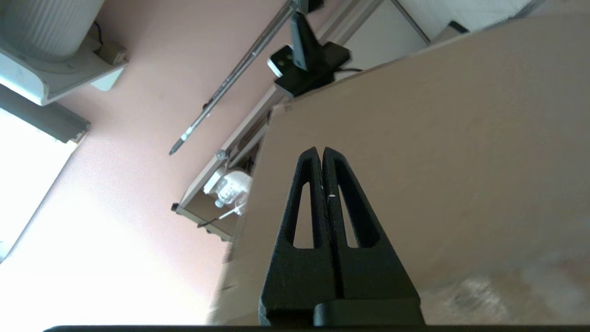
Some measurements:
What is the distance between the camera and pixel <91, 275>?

5.3 feet

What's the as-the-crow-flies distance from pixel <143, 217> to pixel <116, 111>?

1.8 feet

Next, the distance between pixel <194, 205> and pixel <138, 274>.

2.4 feet

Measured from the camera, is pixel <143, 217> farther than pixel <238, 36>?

yep

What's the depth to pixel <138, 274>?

5.3 feet

